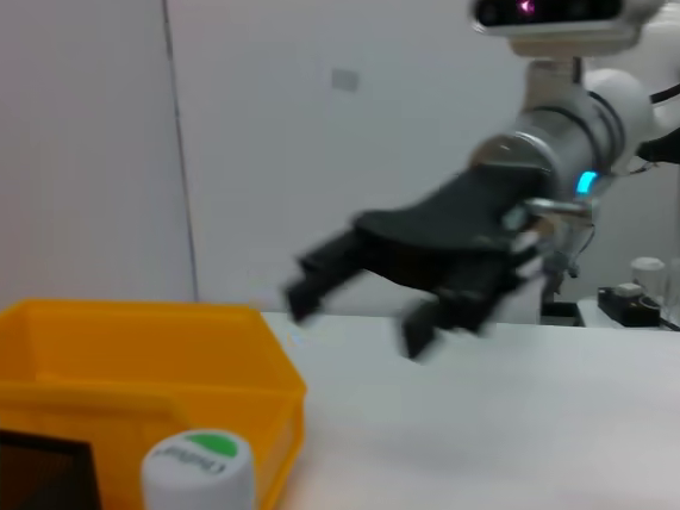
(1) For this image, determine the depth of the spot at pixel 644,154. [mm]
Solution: around 2025 millimeters
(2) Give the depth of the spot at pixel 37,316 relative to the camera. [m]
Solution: around 0.538 meters
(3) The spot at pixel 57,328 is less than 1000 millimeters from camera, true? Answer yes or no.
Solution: yes
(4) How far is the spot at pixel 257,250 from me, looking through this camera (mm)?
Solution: around 860 millimeters
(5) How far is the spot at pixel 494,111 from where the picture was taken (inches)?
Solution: around 30.0 inches
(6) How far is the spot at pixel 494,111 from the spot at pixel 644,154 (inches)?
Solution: around 56.5 inches
